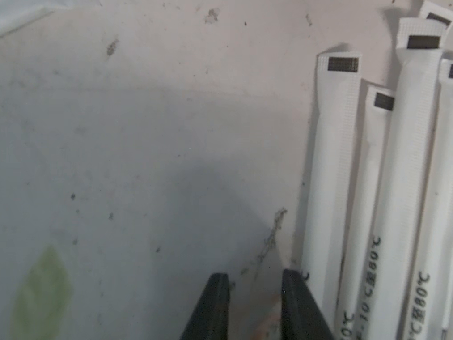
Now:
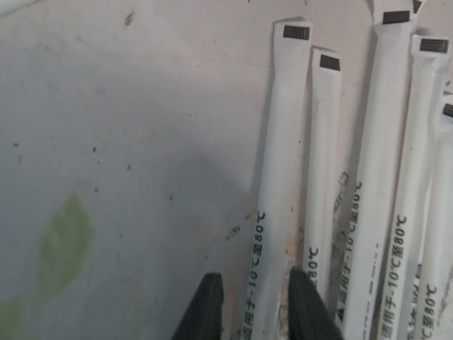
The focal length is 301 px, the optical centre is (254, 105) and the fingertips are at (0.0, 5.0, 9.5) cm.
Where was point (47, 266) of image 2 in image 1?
[21, 328]
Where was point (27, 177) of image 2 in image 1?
[0, 229]
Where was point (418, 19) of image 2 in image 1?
[446, 40]
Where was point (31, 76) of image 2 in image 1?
[4, 115]
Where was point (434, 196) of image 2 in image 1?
out of view
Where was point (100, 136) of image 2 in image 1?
[79, 181]
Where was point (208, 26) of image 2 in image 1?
[199, 53]
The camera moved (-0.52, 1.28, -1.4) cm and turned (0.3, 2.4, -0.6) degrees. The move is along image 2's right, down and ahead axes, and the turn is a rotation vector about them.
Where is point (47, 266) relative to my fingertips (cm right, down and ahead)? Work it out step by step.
Same point in image 1: (21, 328)
Lens distortion: small
Corrected for the turn = (21, 328) rotated by (-0.3, -2.4, 0.6) degrees = (-3, 336)
Shift in y = 336 - 266 = 70 px
Pixels from centre = 336 - 105 = 231 px
Depth = (focal length * move down - pixels from centre * move ahead) / shift = (301 * 1.28 - 231 * (-1.4)) / 70 = (385.28 - (-323.4)) / 70 = 708.68 / 70 = 10.1 cm
Right of the camera: about -6.9 cm
Down from the camera: about 5.0 cm
Offset = (right, down, depth) - fingertips = (-6.9, 5.0, 10.1) - (0.0, 5.0, 9.5) = (-6.9, 0.0, 0.6) cm
Is that point where the fingertips would close? no
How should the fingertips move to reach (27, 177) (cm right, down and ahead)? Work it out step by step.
Same point in image 1: (0, 229)
Lens distortion: small
Corrected for the turn = (0, 229) rotated by (-0.3, -2.4, 0.6) degrees = (-24, 233)
Shift in y = 233 - 177 = 56 px
Pixels from centre = 233 - 105 = 128 px
Depth = (focal length * move down - pixels from centre * move ahead) / shift = (301 * 1.28 - 128 * (-1.4)) / 56 = (385.28 - (-179.2)) / 56 = 564.48 / 56 = 10.1 cm
Right of the camera: about -7.6 cm
Down from the camera: about 2.2 cm
Offset = (right, down, depth) - fingertips = (-7.6, 2.2, 10.1) - (0.0, 5.0, 9.5) = (-7.6, -2.8, 0.6) cm
Is that point where the fingertips would close? no
